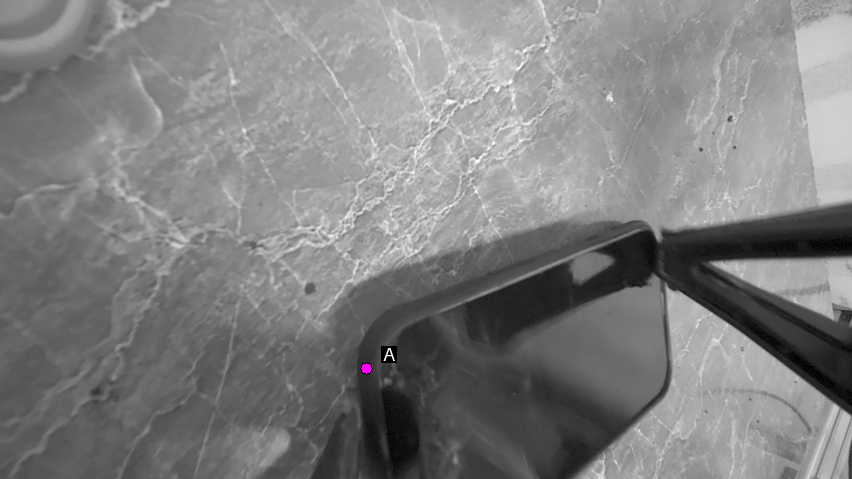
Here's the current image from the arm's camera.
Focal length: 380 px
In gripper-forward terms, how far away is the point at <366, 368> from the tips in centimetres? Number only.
1.1

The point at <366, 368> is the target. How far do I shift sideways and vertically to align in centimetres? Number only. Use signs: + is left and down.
0.5, -0.9

